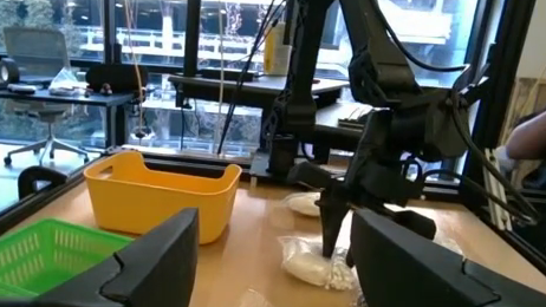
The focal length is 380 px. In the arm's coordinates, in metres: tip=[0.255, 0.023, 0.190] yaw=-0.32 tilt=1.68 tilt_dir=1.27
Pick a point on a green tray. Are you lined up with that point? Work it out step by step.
Green tray: pixel (28, 261)
Going straight down, the gripper lands: below the image
Error right in the image ≈ -0.219 m
Error up in the image ≈ 0.263 m
Image right, in the arm's axes = (cos(yaw), sin(yaw)) = (cos(-0.32), sin(-0.32)) = (0.949, -0.315)
Image up, in the arm's axes = (-sin(yaw), cos(yaw)) = (0.315, 0.949)
Move = error right × image right + error up × image up = -0.219 × (0.949, -0.315) + 0.263 × (0.315, 0.949) = (-0.125, 0.319) m
Target = tip + move = (0.255, 0.023) + (-0.125, 0.319) = (0.130, 0.342) m
Length of the move = √((-0.125)² + 0.319²) = 0.343 m
Lined up (within 0.02 m)? 0.343 ≥ 0.02, so no
